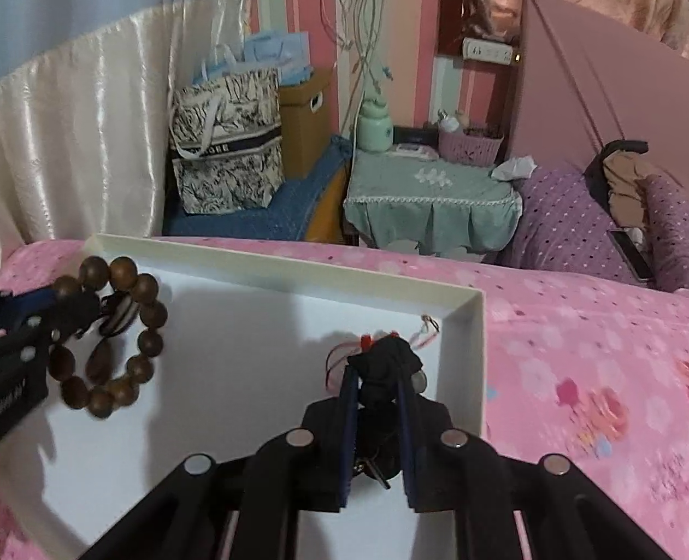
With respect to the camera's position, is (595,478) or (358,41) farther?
(358,41)

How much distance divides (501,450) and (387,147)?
968 millimetres

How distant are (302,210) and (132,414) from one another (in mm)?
664

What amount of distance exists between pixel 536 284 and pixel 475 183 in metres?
0.720

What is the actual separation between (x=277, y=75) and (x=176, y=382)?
70.4 cm

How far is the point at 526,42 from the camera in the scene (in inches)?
24.59

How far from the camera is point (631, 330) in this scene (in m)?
0.182

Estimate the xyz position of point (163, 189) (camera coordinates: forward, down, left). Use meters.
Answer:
(0.563, -0.173, 0.350)

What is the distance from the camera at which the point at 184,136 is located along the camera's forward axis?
629 millimetres

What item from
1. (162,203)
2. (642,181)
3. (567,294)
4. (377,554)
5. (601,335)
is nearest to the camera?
(377,554)

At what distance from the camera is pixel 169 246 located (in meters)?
0.234

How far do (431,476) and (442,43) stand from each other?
3.438ft

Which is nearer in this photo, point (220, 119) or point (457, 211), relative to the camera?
point (220, 119)

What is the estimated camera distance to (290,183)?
0.847 metres

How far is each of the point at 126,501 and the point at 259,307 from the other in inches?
6.46

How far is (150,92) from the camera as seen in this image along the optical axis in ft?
1.466

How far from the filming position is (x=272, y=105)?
0.664 meters

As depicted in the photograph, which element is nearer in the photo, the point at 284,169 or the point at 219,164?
the point at 219,164

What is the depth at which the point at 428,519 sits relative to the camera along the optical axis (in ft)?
0.439

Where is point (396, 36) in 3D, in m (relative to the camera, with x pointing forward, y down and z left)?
(0.780, -0.708, -0.133)

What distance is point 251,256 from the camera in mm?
219

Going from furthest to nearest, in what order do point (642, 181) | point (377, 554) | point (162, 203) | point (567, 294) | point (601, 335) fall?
1. point (642, 181)
2. point (162, 203)
3. point (567, 294)
4. point (601, 335)
5. point (377, 554)

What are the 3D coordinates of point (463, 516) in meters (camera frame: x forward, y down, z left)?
(0.048, 0.044, -0.021)
